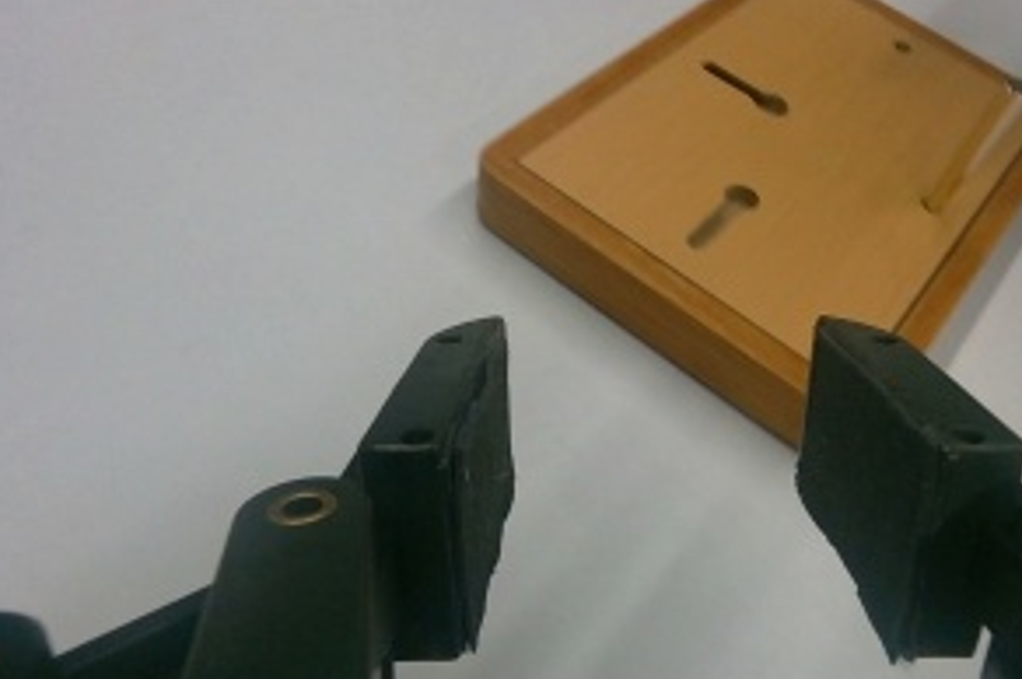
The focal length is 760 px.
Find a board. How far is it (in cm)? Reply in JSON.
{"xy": [782, 187], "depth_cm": 21.5}
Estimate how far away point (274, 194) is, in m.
0.205
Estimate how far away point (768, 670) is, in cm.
16.2
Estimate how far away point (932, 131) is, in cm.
24.2
